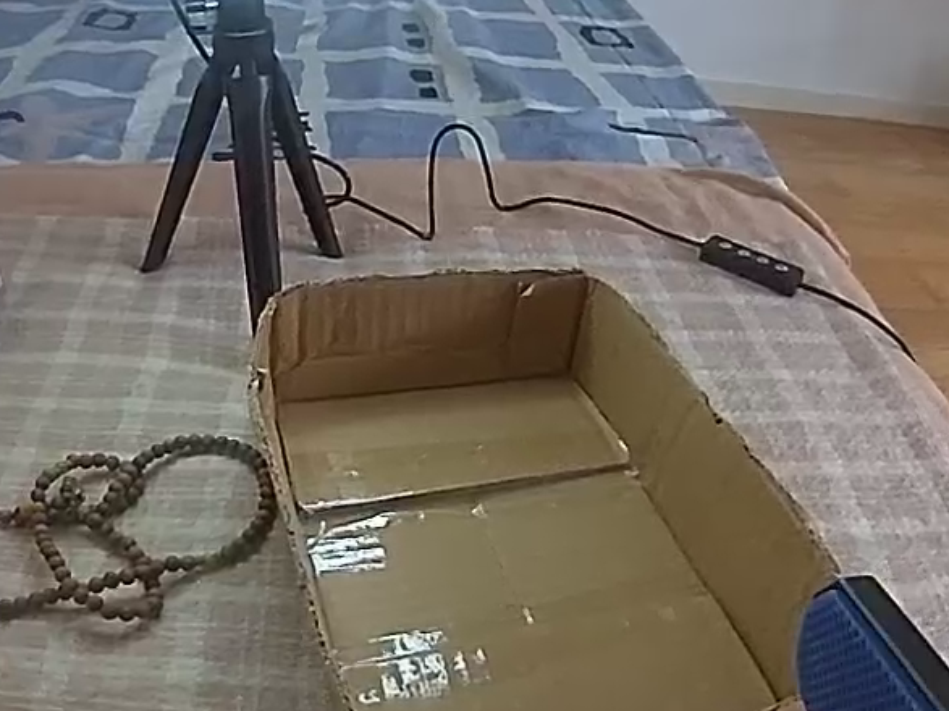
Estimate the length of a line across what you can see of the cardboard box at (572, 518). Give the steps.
Real span ≈ 18.4 cm
Edges: (309, 592), (762, 466)
Span in the image = √((762 - 309)² + (592 - 466)²) = 470 px
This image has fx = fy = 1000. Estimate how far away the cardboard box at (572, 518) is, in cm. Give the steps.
Depth = focal length · real span / span in the image = 1000 · 18.4 / 470 = 39.1 cm
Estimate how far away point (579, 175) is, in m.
0.73
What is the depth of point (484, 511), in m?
0.42
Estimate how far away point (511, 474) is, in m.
0.44
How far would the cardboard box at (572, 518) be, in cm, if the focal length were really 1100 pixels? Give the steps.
Depth = focal length · real span / span in the image = 1100 · 18.4 / 470 = 43.1 cm
